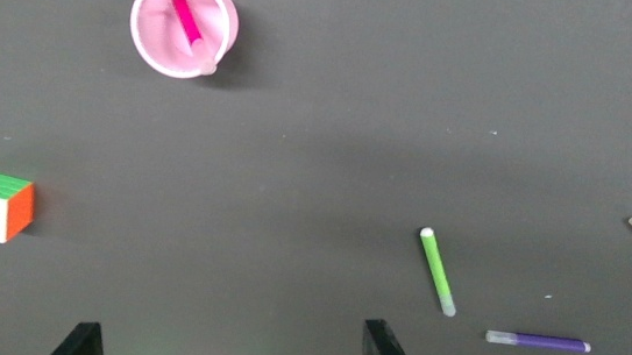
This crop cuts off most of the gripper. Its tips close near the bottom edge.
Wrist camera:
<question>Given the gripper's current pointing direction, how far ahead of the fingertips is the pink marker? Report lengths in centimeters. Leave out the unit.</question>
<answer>27.6</answer>
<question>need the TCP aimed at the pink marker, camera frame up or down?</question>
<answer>up</answer>
